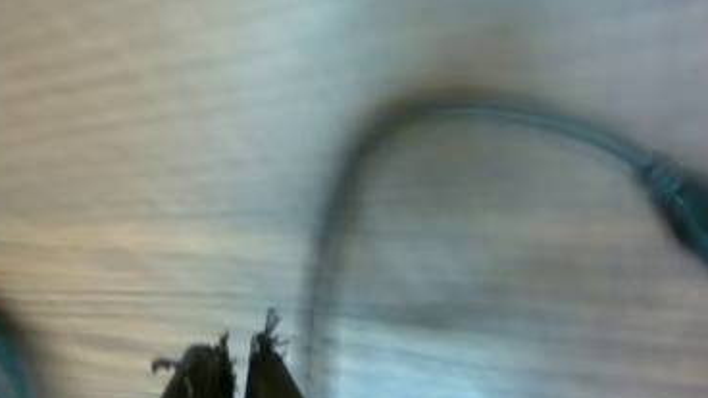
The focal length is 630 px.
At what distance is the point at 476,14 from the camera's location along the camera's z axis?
157mm

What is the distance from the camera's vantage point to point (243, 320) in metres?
0.19

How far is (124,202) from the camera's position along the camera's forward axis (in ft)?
0.60

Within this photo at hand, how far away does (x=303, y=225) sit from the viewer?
177mm

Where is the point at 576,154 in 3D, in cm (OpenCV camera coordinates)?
(5.3, -1.1, 16.3)

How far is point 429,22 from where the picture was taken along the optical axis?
158 mm

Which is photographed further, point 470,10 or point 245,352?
point 245,352

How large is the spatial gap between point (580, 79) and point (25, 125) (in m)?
0.16

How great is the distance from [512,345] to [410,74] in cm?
7.7

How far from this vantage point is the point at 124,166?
17.9cm

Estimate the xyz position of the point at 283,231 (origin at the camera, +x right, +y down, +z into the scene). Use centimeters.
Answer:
(-2.0, 0.9, 17.8)

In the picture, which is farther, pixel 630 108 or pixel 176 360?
pixel 176 360

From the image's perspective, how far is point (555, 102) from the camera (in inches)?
6.31

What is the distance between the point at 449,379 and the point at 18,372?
14.3cm

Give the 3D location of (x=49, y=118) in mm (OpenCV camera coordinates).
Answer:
(-94, -25, 179)

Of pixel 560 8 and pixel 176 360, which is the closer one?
pixel 560 8

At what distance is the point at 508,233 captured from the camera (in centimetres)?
17.0

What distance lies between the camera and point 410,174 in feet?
0.56

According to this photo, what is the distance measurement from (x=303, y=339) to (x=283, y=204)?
0.04 metres

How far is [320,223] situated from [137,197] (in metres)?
0.06

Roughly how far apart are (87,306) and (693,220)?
0.561 feet
